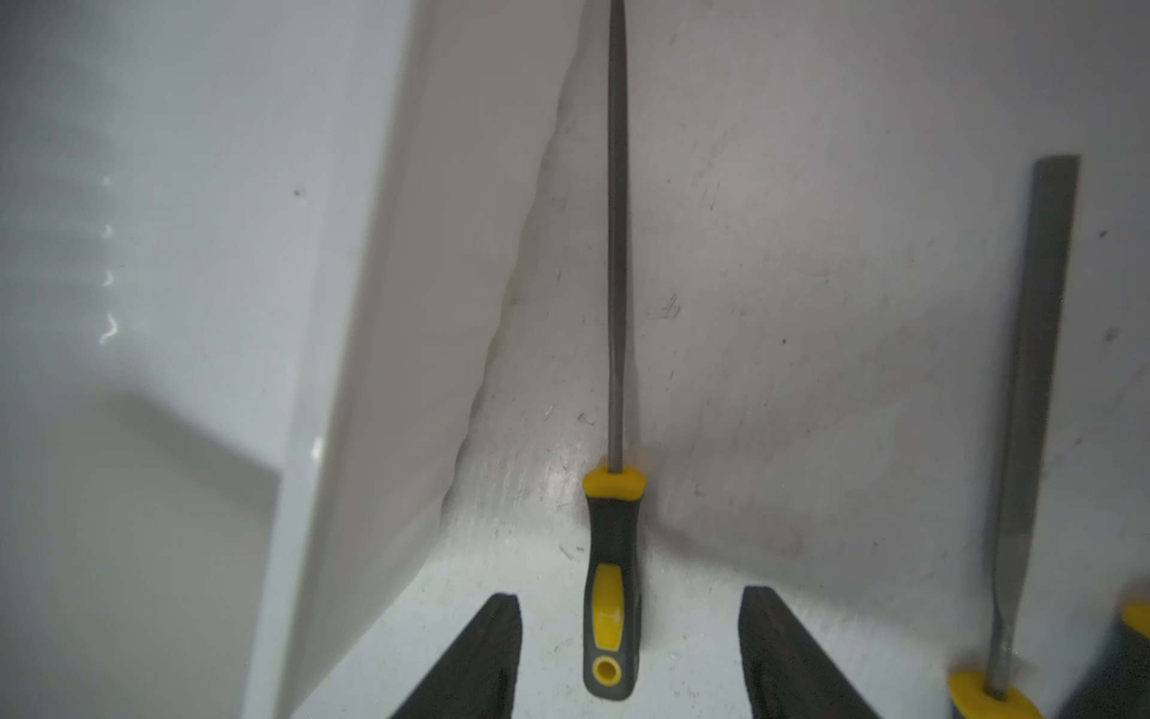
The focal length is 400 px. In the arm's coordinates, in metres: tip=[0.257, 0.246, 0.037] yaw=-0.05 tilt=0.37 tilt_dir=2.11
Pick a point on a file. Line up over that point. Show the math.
File: pixel (613, 542)
Spot straight below the gripper: (602, 558)
Error right in the image ~ 0.003 m
Error up in the image ~ 0.003 m
Image right, in the arm's axes = (cos(yaw), sin(yaw)) = (cos(-0.05), sin(-0.05)) = (0.999, -0.050)
Image up, in the arm's axes = (-sin(yaw), cos(yaw)) = (0.050, 0.999)
Move = error right * image right + error up * image up = 0.003 * (0.999, -0.050) + 0.003 * (0.050, 0.999) = (0.003, 0.003) m
Goal = tip + move = (0.257, 0.246) + (0.003, 0.003) = (0.260, 0.249) m
Distance to move = sqrt(0.003**2 + 0.003**2) = 0.004 m
Already lined up (within 0.02 m)? 0.004 < 0.02, so yes
